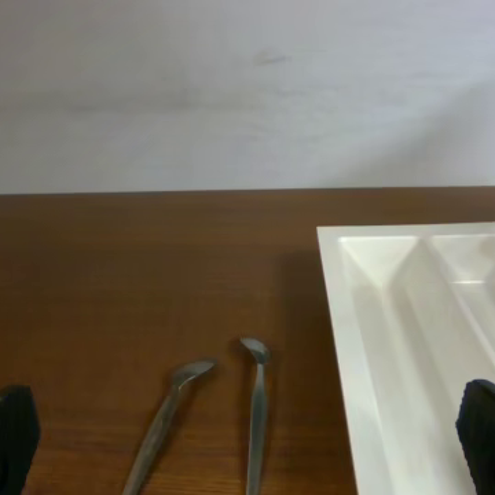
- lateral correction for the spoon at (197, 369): left
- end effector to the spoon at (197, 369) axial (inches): 8
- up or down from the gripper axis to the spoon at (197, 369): down
